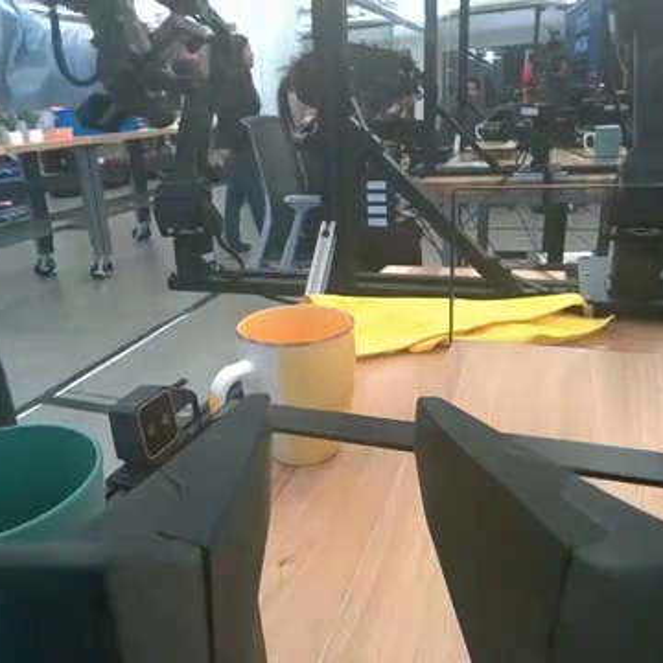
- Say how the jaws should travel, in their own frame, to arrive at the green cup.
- Roughly 144 mm left, 107 mm down and 135 mm forward.
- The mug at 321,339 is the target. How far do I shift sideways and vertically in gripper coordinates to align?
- The in-plane displacement from the gripper axis to the mug at 321,339 amounts to 6 mm right and 92 mm down.
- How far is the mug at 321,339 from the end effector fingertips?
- 300 mm in a straight line.
